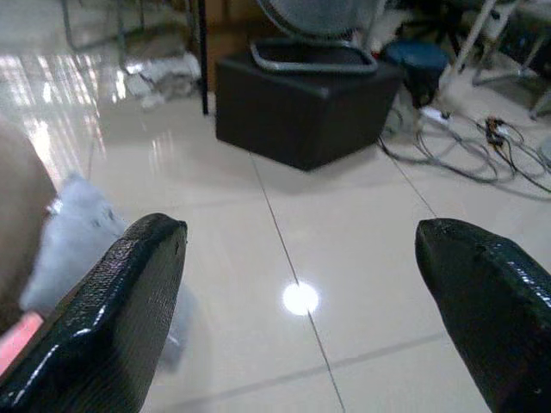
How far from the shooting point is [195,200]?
1027 mm

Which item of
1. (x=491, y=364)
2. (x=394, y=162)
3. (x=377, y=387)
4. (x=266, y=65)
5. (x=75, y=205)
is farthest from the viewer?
(x=394, y=162)

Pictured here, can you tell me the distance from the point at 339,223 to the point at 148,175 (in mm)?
600

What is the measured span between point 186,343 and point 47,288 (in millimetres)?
361

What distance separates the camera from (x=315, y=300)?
862 mm

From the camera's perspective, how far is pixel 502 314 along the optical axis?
0.07 meters

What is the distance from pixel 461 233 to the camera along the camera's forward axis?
83mm

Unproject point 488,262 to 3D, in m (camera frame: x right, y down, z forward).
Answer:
(0.043, 0.012, 0.071)

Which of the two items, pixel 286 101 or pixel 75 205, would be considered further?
pixel 286 101

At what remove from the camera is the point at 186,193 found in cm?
104.1

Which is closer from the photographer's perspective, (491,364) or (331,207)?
(491,364)

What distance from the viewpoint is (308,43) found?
112.7 cm

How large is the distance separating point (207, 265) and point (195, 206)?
198 mm

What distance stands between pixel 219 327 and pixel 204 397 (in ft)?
0.48

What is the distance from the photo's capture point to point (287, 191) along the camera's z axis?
1.09 m

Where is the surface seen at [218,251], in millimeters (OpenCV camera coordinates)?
(-151, 128, 921)

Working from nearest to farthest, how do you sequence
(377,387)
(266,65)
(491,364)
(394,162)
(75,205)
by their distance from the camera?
(491,364) → (75,205) → (377,387) → (266,65) → (394,162)

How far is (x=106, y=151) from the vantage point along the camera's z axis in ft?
3.71

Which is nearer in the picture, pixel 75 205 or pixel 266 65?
pixel 75 205

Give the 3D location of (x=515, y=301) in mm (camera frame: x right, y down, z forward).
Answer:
(44, 18, 63)

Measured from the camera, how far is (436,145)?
1331 millimetres

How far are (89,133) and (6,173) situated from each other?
2.153 feet

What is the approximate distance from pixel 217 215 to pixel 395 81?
0.70 metres
